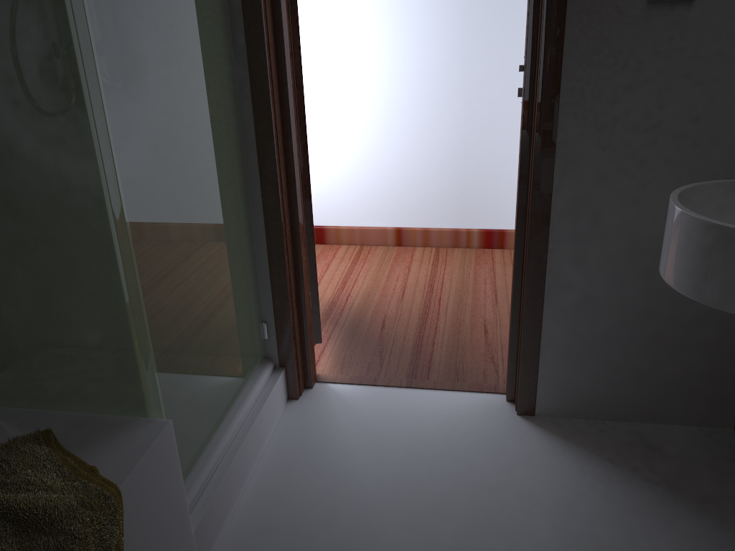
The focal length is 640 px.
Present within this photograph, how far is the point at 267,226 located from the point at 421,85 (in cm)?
164

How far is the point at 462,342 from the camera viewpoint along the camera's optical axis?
257 centimetres

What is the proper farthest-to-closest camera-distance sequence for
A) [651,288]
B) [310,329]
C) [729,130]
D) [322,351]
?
[322,351] → [310,329] → [651,288] → [729,130]

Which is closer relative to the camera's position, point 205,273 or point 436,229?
point 205,273

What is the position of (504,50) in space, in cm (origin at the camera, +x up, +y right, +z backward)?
(112, 68, -315)

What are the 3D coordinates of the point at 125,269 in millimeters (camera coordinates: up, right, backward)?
(12, -484, -1271)

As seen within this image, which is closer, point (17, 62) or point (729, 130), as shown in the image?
point (17, 62)

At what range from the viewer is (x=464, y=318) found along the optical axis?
2769mm

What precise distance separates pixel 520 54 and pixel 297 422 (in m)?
2.13

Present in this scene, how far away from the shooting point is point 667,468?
1846mm

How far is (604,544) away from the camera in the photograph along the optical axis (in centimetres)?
159

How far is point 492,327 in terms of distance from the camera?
268 centimetres

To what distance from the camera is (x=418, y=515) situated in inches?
67.3

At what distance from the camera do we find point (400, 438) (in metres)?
2.02

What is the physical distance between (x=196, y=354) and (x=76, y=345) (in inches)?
13.0

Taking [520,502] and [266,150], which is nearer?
[520,502]

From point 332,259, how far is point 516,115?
1.22 metres

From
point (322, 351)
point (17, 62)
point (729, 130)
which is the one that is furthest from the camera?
point (322, 351)

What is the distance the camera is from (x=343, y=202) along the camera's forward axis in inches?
142

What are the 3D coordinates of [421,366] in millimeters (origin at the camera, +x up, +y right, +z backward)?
(-344, 205, -2410)

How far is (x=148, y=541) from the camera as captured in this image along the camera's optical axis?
1.30 meters

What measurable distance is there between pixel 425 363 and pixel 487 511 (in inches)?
30.9

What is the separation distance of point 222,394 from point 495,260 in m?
1.96
